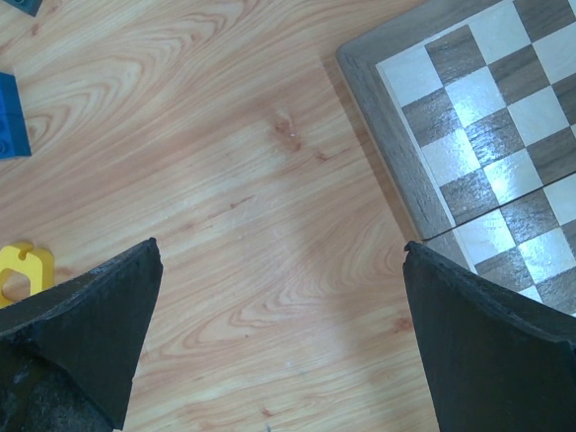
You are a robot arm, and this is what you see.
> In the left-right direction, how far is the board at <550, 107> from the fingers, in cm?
Right by 17.3cm
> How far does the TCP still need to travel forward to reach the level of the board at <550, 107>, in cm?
About 14.0cm
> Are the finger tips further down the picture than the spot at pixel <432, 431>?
No
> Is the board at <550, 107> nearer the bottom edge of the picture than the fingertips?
No
